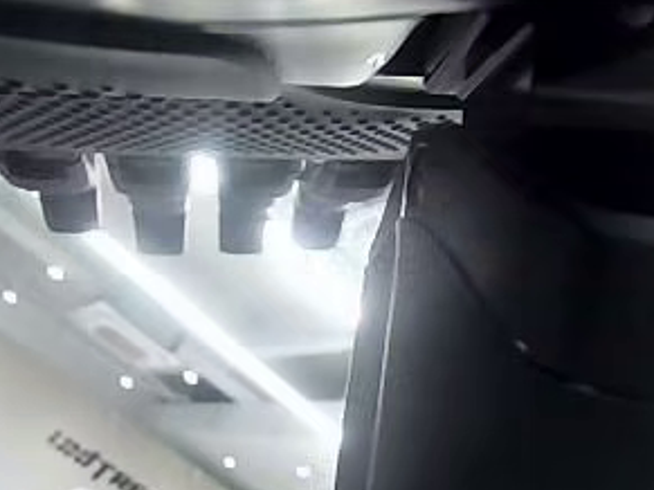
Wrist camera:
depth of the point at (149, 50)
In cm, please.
Depth: 5.7 cm.
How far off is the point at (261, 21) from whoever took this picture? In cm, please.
I'd estimate 5.5 cm.
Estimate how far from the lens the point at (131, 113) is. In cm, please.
Depth: 9.4 cm.
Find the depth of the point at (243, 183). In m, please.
Roughly 0.137 m.
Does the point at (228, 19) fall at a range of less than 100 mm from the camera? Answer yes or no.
Yes.
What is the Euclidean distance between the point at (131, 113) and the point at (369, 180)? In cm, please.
It comes to 5.9 cm.
